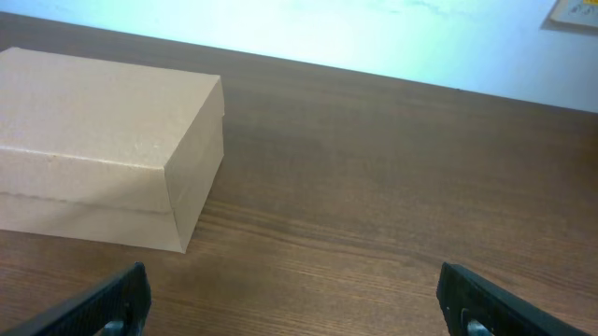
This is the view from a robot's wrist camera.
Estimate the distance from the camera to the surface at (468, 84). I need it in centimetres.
57.6 centimeters
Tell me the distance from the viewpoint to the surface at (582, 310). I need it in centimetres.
26.2 centimeters
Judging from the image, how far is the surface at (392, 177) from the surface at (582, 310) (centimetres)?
20.1 centimeters
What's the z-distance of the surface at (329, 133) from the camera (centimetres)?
41.5 centimeters
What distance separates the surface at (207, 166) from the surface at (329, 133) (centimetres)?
18.6 centimeters
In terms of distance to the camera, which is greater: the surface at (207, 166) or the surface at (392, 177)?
the surface at (392, 177)
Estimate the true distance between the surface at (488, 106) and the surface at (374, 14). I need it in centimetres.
26.2 centimeters
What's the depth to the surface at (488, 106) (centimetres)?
53.9 centimeters
